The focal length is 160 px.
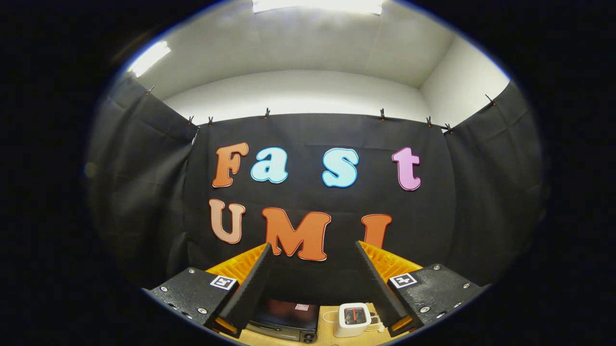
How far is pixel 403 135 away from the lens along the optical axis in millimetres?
826

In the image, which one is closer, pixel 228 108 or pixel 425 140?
pixel 425 140

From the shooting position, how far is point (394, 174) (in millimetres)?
765

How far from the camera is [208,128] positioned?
105.5 centimetres

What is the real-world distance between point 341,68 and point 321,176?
6.548 feet

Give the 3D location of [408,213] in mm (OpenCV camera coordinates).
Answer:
(495, 205, 698)

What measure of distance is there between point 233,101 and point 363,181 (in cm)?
185.1

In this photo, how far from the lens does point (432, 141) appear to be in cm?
79.6

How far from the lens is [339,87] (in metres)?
1.60

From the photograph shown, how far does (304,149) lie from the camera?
85.5cm

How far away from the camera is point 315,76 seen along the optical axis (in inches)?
64.89

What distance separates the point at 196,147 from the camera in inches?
39.77

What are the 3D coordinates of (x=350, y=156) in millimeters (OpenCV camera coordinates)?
(196, -139, 814)

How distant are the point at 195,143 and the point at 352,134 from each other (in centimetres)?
123.4

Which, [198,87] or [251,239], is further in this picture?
[198,87]

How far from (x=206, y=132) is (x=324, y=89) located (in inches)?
54.90

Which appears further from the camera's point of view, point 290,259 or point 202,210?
point 202,210

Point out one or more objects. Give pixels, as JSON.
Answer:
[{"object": "dark toaster oven", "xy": [285, 319]}, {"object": "small white slot toaster", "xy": [352, 319]}, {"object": "wooden table", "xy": [327, 336]}]
